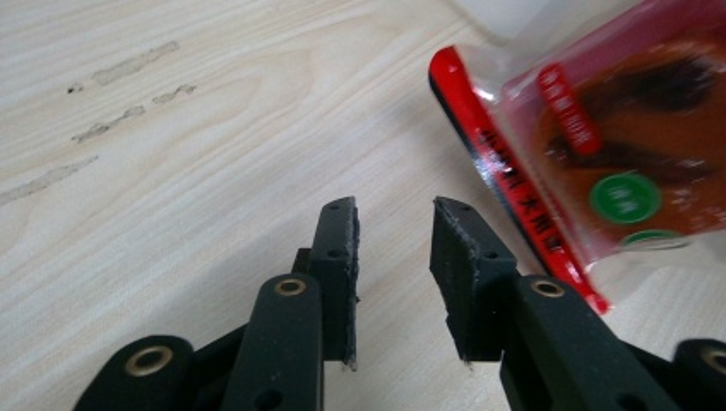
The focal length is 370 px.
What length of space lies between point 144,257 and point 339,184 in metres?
0.08

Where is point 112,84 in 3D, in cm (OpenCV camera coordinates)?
(-11.0, -5.3, 16.2)

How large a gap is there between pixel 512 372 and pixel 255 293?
94 millimetres

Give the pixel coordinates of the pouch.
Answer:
(600, 146)

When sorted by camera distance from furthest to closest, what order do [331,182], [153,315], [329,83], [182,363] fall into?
[329,83]
[331,182]
[153,315]
[182,363]

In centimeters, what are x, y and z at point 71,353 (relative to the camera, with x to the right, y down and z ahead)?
(-9.5, 4.9, 12.0)

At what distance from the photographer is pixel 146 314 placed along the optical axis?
0.13 m

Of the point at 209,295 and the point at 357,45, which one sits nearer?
the point at 209,295

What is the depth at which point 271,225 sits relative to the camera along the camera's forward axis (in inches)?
5.80

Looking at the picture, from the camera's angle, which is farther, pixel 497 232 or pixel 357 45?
pixel 357 45

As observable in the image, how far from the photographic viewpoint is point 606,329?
0.197 ft

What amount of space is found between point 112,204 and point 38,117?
0.174 feet

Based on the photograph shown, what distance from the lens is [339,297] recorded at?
7.7cm

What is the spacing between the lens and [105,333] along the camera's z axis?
124mm

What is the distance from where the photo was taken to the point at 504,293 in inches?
2.96

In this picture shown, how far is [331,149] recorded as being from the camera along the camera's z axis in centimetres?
16.5

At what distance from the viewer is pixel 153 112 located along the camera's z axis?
159 millimetres
